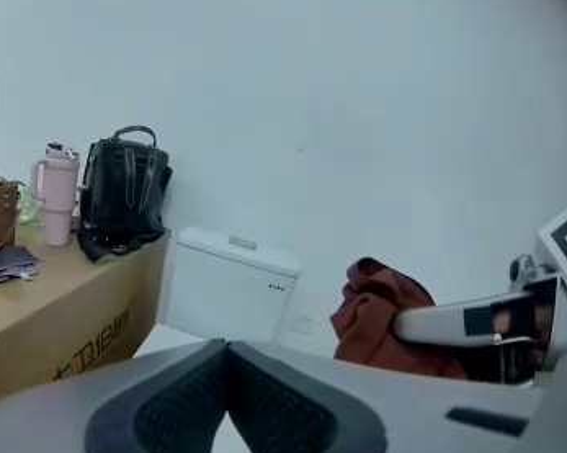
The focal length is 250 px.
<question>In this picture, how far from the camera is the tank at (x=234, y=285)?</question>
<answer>26.4 in.</answer>
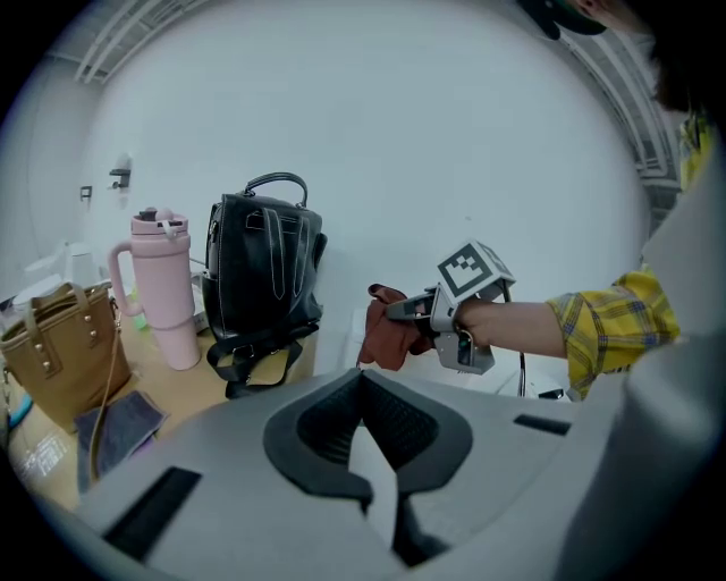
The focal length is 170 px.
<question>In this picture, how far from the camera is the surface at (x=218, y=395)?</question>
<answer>7.8 in.</answer>
